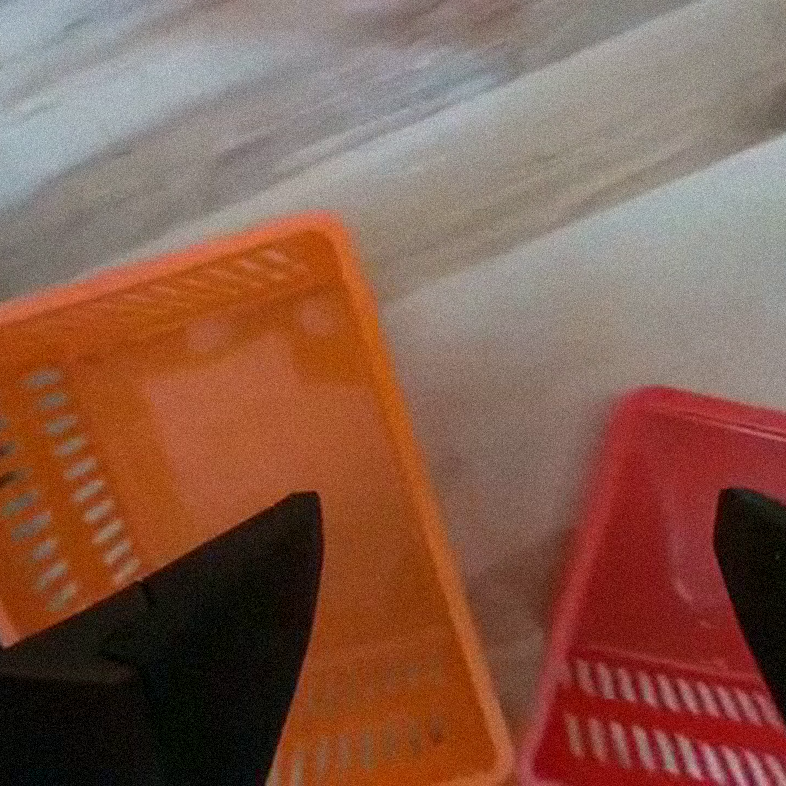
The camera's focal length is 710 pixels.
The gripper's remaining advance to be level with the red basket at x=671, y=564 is eleven centimetres.
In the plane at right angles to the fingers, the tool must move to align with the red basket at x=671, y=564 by six centimetres right and eight centimetres down.
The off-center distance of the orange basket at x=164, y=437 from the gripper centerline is ten centimetres left.
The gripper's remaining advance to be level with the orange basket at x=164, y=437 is eleven centimetres.
